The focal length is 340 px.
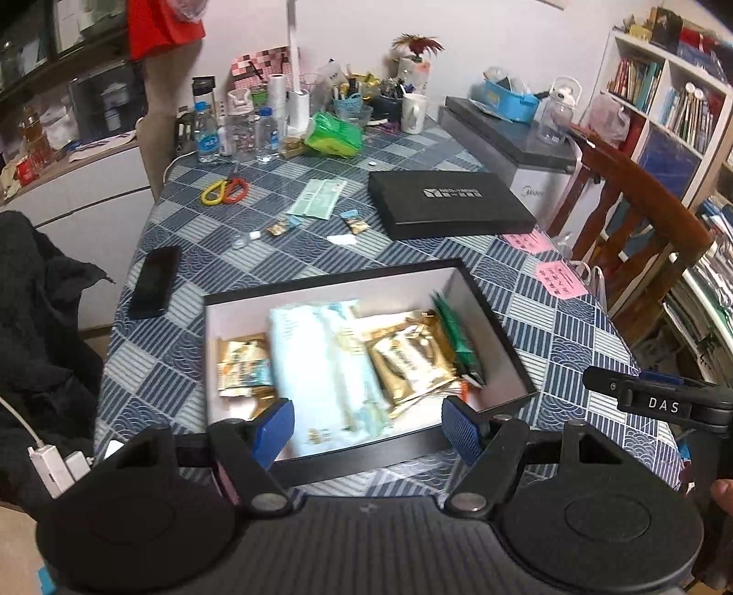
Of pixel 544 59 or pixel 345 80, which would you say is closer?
pixel 345 80

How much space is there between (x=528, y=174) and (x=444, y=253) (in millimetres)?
574

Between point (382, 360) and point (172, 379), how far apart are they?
0.29m

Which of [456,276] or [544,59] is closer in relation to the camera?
[456,276]

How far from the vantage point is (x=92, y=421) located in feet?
1.43

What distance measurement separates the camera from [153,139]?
0.78 metres

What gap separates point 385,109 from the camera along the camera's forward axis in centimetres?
97.0

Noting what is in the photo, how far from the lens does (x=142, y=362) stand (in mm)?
423

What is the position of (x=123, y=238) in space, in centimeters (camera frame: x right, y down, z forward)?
(-81.6, -27.8, 90.6)

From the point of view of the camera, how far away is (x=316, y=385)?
0.30m

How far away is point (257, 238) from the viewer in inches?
23.20

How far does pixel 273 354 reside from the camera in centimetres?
31.8

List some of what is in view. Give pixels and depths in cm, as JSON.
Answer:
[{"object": "pale tissue pack", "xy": [320, 362], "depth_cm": 30.9}, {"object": "green packet", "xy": [456, 334], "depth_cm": 38.1}, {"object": "black phone", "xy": [153, 282], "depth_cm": 50.3}, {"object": "blue patterned table", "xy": [183, 380], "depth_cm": 41.5}, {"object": "open black box", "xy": [497, 332], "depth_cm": 36.8}, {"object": "green sachet", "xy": [318, 204], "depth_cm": 66.0}]

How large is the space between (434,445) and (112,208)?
1099 millimetres

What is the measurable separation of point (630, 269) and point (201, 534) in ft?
3.24

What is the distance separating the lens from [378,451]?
0.967ft

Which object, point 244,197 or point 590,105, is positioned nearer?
point 244,197

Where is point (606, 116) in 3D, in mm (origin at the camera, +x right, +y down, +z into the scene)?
(1177, -1012, 1150)
